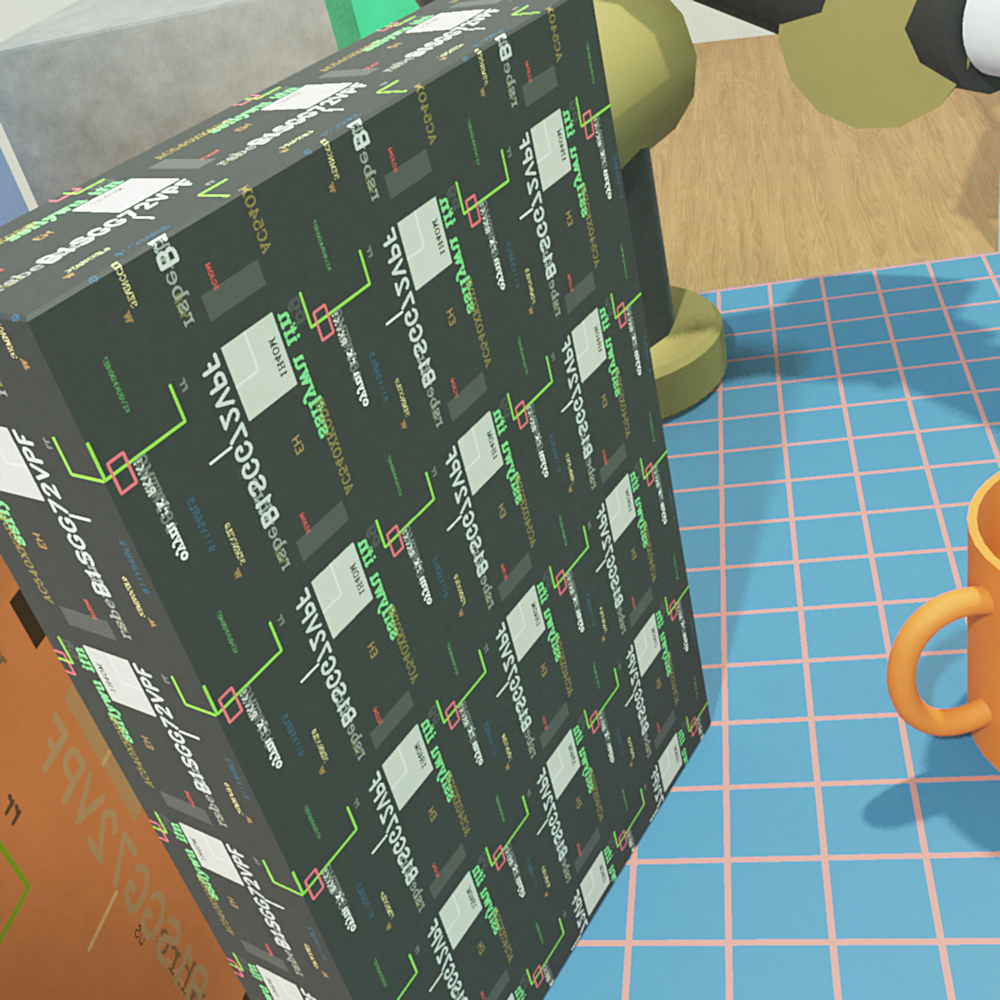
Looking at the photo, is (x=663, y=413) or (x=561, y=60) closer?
(x=561, y=60)

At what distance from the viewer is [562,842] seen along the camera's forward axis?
39.9 centimetres

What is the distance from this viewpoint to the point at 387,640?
303 mm

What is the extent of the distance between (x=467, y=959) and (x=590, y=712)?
8.9 cm

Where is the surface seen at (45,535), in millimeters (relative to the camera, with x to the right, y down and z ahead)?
(-96, 8, 251)

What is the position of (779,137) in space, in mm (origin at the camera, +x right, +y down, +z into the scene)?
(671, -871, 2839)

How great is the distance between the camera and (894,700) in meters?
0.423

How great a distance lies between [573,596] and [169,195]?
18.7 centimetres

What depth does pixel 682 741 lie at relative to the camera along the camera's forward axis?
47.1cm

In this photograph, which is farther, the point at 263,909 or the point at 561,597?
the point at 561,597

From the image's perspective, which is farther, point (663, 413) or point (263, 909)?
point (663, 413)

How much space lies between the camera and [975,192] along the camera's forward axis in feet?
7.675

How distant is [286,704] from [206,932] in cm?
51.2

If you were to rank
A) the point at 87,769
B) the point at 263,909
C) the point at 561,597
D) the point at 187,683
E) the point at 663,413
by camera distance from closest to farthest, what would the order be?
1. the point at 187,683
2. the point at 263,909
3. the point at 561,597
4. the point at 87,769
5. the point at 663,413

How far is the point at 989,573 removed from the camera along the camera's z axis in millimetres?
400

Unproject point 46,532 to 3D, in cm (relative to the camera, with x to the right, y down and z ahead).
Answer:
(-9.6, 0.7, 25.0)

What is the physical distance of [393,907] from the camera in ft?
1.059

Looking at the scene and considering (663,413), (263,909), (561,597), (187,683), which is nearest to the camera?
(187,683)

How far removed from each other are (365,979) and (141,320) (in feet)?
0.624

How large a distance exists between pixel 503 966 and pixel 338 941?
0.092m

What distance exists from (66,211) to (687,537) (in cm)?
40.4

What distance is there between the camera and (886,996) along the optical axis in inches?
14.97

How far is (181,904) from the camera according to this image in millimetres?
696
